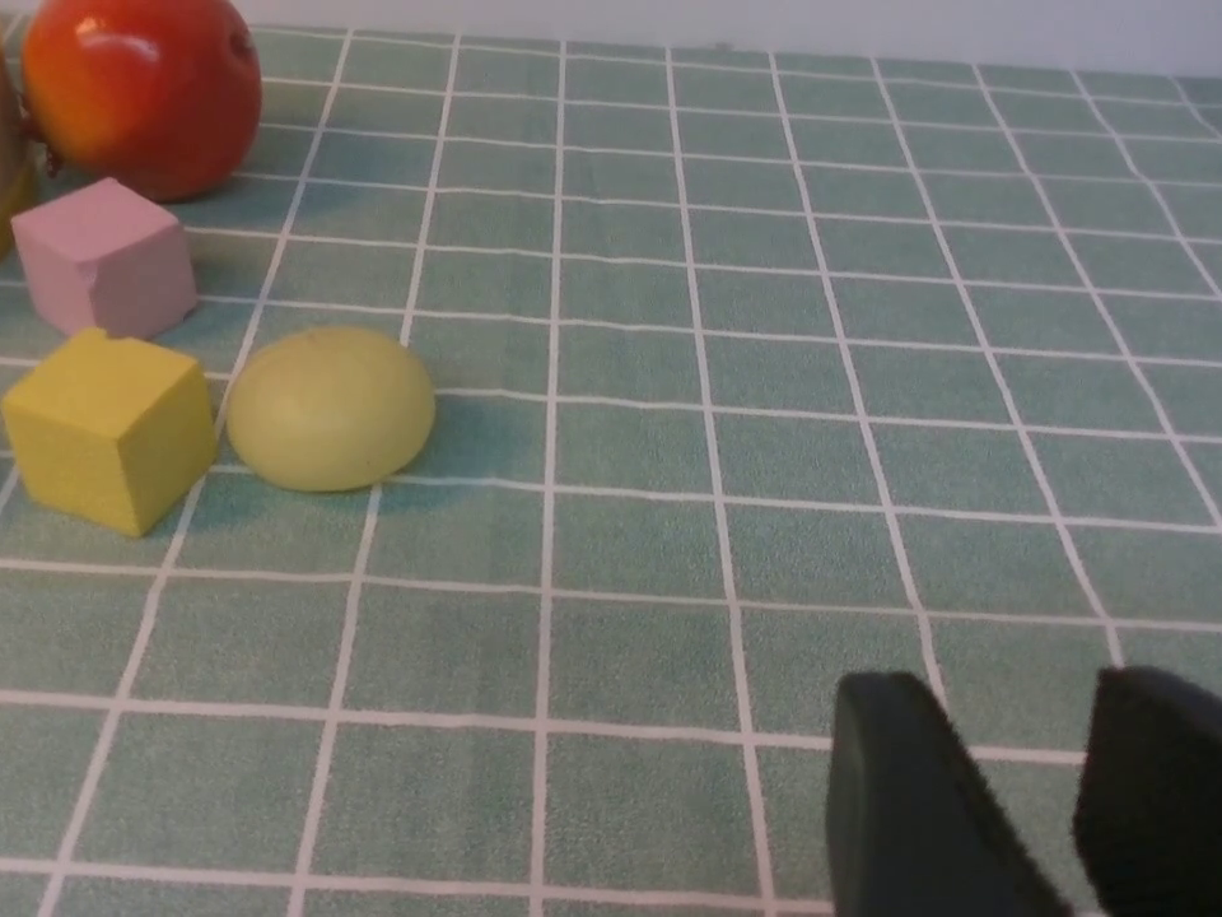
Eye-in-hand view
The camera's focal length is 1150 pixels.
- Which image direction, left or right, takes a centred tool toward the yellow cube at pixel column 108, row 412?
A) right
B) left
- B
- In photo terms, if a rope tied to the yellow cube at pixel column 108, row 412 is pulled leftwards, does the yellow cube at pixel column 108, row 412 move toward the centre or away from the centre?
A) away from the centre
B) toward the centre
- A
